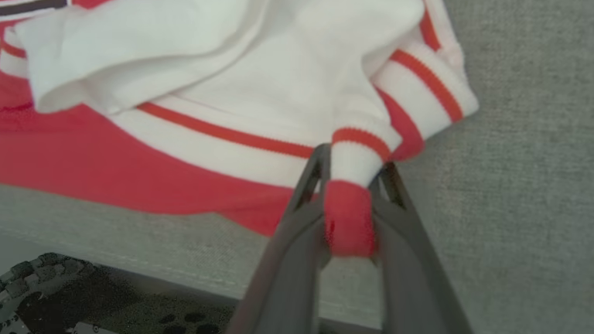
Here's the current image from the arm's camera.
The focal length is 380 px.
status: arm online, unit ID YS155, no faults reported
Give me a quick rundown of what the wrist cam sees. A red and white striped piece of fabric, likely a garment, lies crumpled on a grey surface. Dark gripper fingers reach in from the bottom and have a bit of the cloth between their tips. There's a dark patterned object in the bottom-left corner.
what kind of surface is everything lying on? A grey, fabric-like surface
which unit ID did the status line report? The reported unit ID is YS155.
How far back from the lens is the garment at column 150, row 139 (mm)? Along the camera's viewing axis, the garment at column 150, row 139 is 131 mm out.
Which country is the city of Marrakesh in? Morocco
